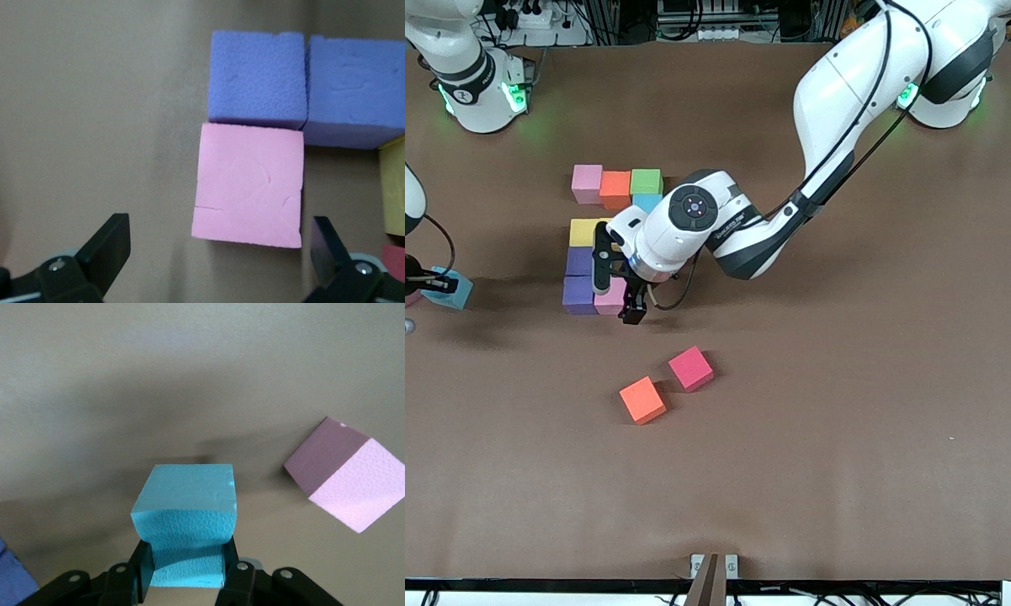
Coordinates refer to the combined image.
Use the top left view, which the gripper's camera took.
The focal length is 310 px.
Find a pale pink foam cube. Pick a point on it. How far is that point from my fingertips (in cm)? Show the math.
Where the fingertips would meet: pixel (221, 232), depth ~ 16.4 cm
Pale pink foam cube: pixel (248, 186), depth ~ 17.0 cm
Forward = object depth - fingertip depth = 17.0 - 16.4 = 0.6 cm
Right of the fingertips ~ 1.4 cm
Down from the fingertips ~ -2.3 cm
Distance = sqrt(forward**2 + right**2 + down**2) = sqrt(0.6**2 + 1.4**2 + (-2.3)**2) = 2.8 cm
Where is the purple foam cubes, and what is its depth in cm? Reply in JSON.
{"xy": [258, 79], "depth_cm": 18.8}
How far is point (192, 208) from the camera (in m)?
0.224
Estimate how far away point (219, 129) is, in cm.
17.9
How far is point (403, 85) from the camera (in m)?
0.187
